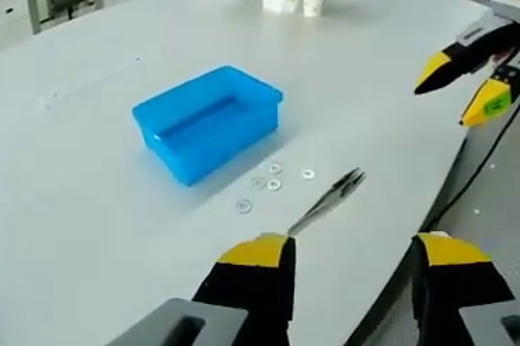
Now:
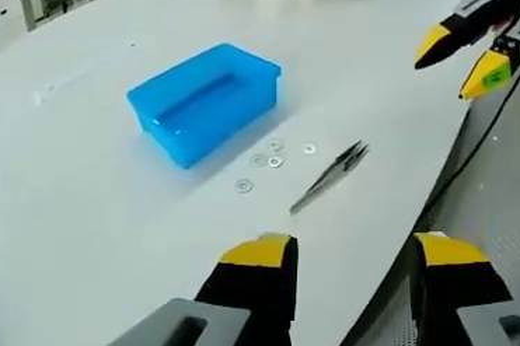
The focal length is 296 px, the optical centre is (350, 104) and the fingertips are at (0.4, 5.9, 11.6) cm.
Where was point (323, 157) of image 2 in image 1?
[321, 183]
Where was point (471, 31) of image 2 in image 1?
[472, 60]
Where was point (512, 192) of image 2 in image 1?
[507, 219]
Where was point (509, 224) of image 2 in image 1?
[503, 250]
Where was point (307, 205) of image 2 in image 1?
[304, 227]
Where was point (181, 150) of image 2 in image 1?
[183, 168]
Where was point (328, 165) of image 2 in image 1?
[325, 191]
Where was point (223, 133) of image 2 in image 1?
[225, 154]
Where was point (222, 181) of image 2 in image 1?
[223, 200]
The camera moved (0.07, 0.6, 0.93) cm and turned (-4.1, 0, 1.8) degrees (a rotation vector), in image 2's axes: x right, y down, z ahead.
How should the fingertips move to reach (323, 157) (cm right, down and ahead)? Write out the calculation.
Same point in image 1: (321, 183)
Lens distortion: small
Without the rotation = (321, 183) rotated by (4.1, 0, -1.8) degrees = (324, 162)
Shift in y = 162 − 157 = 5 px, too small to triangulate
Estimated depth ≈ 31.7 cm
Right of the camera = (x − centre x) × depth / focal length = (323 − 350) × 31.7 / 296 = -2.9 cm
Down from the camera = (y − centre y) × depth / focal length = (157 − 104) × 31.7 / 296 = 5.7 cm
Offset = (right, down, depth) − fingertips = (-2.9, 5.7, 31.7) − (0.4, 5.9, 11.6) = (-3.3, -0.2, 20.1) cm
Would the fingertips close on that exact spot? no
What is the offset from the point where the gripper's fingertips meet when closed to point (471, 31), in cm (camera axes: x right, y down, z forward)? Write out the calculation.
Same point in image 1: (472, 60)
Lens distortion: too large to triangulate
Estimated depth ≈ 26.4 cm
Right of the camera ≈ 11.8 cm
Down from the camera ≈ -7.1 cm
Offset = (right, down, depth) − fingertips = (11.8, -7.1, 26.4) − (0.4, 5.9, 11.6) = (11.4, -13.0, 14.8) cm
Would the fingertips close on that exact spot? no
